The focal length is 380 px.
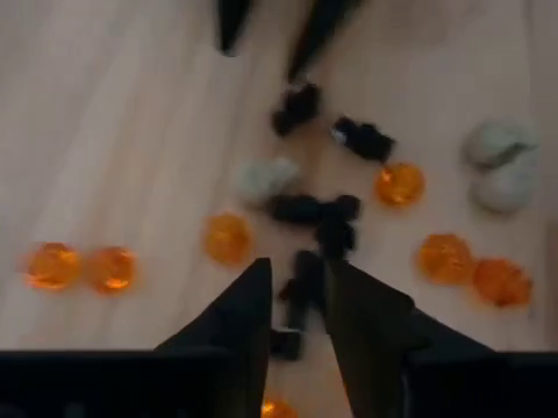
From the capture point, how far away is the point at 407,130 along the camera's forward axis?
205 millimetres

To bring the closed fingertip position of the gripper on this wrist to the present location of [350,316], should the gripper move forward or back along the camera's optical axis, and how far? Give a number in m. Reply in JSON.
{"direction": "back", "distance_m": 0.026}

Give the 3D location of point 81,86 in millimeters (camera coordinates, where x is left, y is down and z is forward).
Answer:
(123, -76, 231)

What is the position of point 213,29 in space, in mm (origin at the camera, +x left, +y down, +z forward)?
(43, -117, 245)

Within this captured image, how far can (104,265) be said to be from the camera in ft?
0.57

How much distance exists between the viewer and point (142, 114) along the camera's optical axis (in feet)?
0.72

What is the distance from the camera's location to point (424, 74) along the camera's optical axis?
0.722ft

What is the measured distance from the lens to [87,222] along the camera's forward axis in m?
0.19

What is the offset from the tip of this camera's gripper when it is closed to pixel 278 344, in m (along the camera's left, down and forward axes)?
(0.008, 0.037, 0.048)

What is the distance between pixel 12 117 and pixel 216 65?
12.8cm

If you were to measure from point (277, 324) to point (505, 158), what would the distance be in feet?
0.44

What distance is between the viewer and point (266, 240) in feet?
0.60

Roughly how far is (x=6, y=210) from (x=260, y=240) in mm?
140

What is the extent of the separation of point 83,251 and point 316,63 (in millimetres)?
168

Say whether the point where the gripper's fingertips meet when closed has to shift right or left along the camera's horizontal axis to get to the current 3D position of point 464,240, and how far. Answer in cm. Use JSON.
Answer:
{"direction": "right", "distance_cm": 7.7}

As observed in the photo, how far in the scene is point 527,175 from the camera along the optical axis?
0.570 feet

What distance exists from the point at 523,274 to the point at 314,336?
0.09 meters

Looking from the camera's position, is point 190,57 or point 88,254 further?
point 190,57

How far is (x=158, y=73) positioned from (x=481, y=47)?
196mm

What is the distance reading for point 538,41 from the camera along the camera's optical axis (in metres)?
0.23

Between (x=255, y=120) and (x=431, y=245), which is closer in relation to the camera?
(x=431, y=245)

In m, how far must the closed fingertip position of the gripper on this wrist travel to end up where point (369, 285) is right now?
0.03

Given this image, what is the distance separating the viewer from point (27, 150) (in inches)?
8.43

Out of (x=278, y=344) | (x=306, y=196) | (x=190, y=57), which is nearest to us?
(x=278, y=344)

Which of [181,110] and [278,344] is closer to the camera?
[278,344]

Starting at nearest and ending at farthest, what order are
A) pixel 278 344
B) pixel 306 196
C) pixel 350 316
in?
pixel 350 316
pixel 278 344
pixel 306 196

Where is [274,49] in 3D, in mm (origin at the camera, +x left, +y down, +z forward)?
(3, -99, 234)
